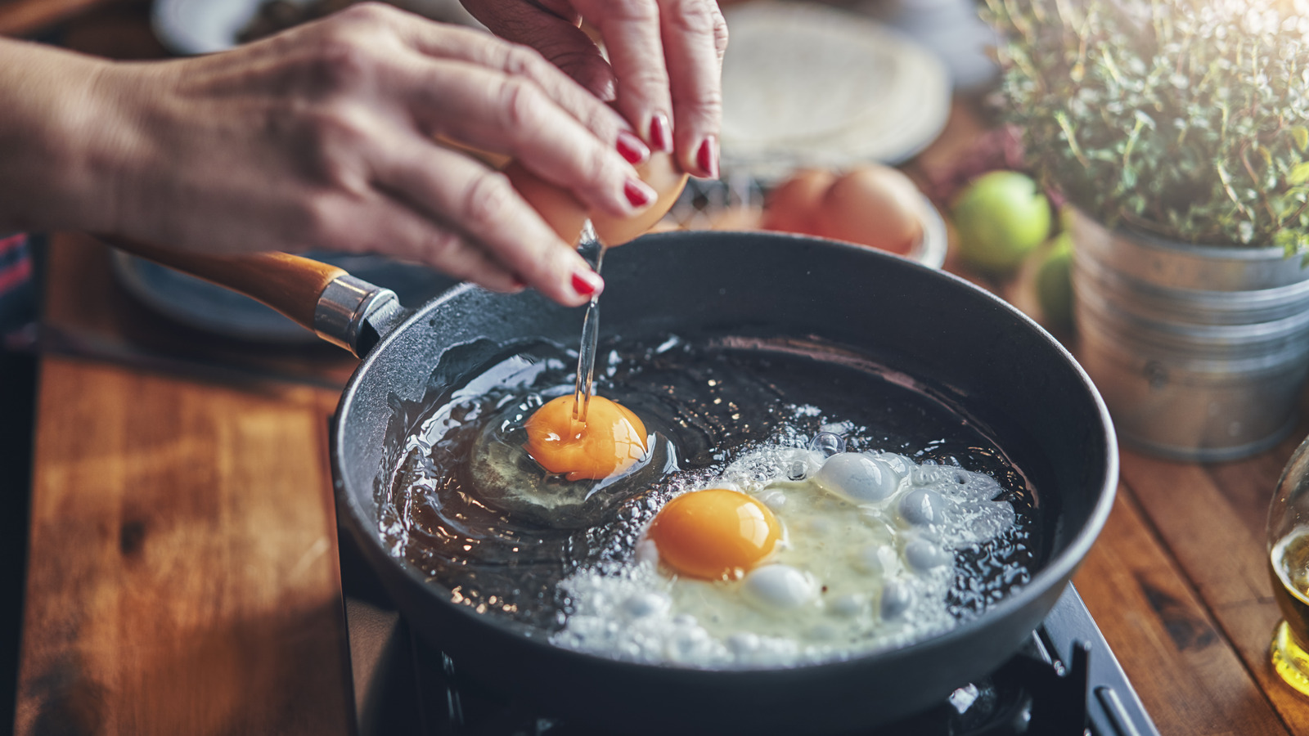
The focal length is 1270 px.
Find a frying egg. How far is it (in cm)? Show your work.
Pixel: (791, 563)
Edges: (551, 638), (1011, 512)
Apparent size = √((1011 - 551)² + (638 - 512)²) = 477 px
Physical size ≈ 17.0 cm
Depth = focal length · physical size / apparent size = 1270 · 17.0 / 477 = 45.3 cm
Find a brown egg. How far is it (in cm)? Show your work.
Pixel: (602, 223)
Edges: (529, 204), (681, 193)
Apparent size = √((681 - 529)² + (204 - 193)²) = 152 px
Physical size ≈ 5.1 cm
Depth = focal length · physical size / apparent size = 1270 · 5.1 / 152 = 42.6 cm
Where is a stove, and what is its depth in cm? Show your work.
Pixel: (990, 703)
Edges: (355, 677), (1134, 690)
Apparent size = √((1134 - 355)² + (690 - 677)²) = 779 px
Physical size ≈ 26.9 cm
Depth = focal length · physical size / apparent size = 1270 · 26.9 / 779 = 43.9 cm
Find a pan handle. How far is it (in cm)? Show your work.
Pixel: (292, 291)
Edges: (98, 236), (397, 322)
Apparent size = √((397 - 98)² + (322 - 236)²) = 311 px
Physical size ≈ 12.1 cm
Depth = focal length · physical size / apparent size = 1270 · 12.1 / 311 = 49.4 cm
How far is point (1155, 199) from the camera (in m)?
0.60
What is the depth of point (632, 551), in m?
0.47
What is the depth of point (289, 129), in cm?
36.9
